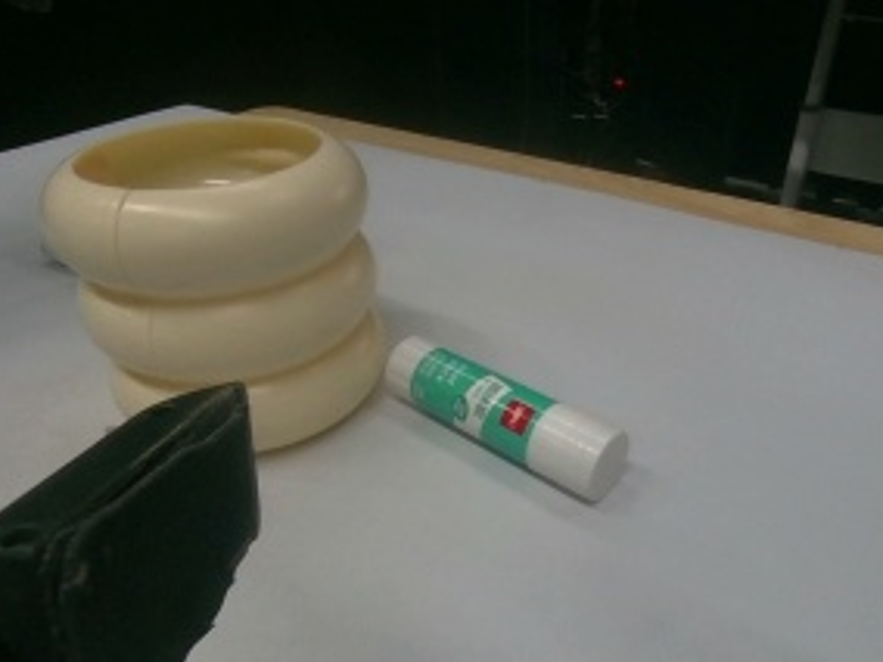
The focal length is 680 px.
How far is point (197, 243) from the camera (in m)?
0.192
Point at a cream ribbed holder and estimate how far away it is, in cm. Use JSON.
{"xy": [206, 209], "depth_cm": 19.3}
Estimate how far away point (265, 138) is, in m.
0.258
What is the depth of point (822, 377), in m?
0.287
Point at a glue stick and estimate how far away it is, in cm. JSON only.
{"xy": [542, 433], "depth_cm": 22.6}
